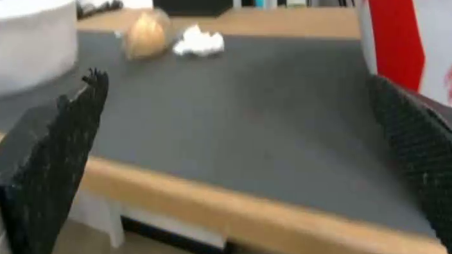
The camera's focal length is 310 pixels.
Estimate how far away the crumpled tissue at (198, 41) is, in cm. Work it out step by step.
Physical size ≈ 5.4 cm
Endpoints: (198, 56), (199, 27)
Size in the image = √((199 - 198)² + (56 - 27)²) = 29 px
Distance from the camera = focal length × physical size / size in the image = 310 × 5.4 / 29 = 57.7 cm
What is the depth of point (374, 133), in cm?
29.4
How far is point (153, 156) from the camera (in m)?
0.302
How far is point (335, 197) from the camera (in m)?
0.232
